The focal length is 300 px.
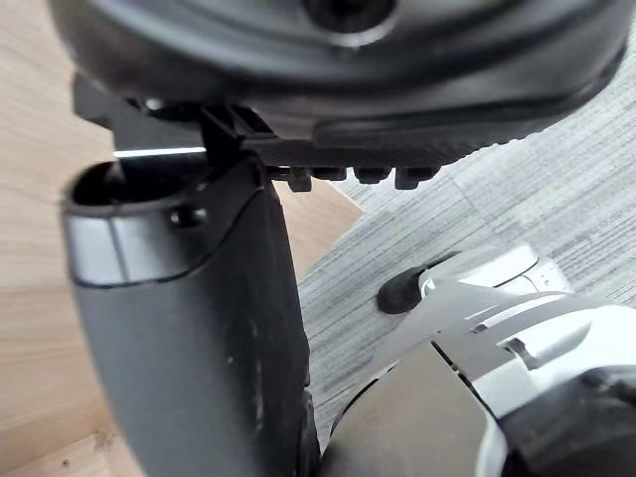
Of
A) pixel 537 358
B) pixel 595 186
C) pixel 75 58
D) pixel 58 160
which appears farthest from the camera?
pixel 595 186

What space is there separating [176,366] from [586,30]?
0.258ft

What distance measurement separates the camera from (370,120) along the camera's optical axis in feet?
0.177

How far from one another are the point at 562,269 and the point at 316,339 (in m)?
0.423

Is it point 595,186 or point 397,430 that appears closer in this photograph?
point 397,430

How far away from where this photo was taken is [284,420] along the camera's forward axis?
6.5cm

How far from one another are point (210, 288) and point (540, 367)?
7.2cm

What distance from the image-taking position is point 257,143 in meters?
0.069

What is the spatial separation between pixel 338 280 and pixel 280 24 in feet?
1.749

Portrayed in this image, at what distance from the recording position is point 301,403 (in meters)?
0.075

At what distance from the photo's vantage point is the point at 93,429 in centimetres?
41.2

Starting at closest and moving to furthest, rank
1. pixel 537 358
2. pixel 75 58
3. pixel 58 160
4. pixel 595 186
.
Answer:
pixel 75 58 → pixel 537 358 → pixel 58 160 → pixel 595 186

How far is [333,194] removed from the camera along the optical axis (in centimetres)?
37.4

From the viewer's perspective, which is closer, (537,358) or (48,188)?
(537,358)

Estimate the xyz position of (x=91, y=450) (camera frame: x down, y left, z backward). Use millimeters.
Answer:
(262, 294, -368)

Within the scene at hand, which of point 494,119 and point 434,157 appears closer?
point 494,119

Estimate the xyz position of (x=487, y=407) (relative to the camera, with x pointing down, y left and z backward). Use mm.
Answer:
(36, -35, -65)

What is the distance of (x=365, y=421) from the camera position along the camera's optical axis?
87 millimetres

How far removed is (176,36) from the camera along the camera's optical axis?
0.130 feet

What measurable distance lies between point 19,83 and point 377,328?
0.519 m

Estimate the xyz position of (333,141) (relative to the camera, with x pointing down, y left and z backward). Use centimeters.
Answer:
(-2.1, -0.2, -6.1)

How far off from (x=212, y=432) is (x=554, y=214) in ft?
1.855

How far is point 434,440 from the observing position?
6.5 centimetres
